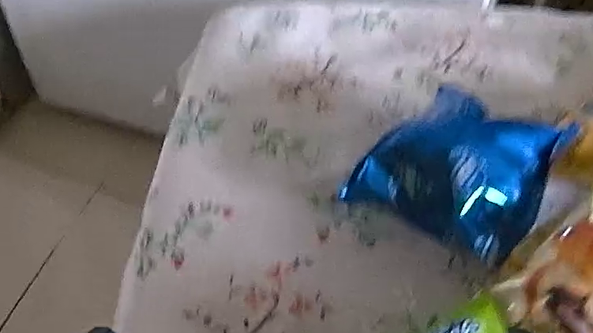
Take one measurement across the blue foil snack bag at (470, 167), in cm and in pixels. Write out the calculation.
Actual span ≈ 7.1 cm
Edges: (388, 132), (541, 198)
Span in pixels = sqrt((541 - 388)^2 + (198 - 132)^2) = 167 px
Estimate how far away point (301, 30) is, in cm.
37.2
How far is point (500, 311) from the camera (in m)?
0.21
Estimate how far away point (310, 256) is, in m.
0.26
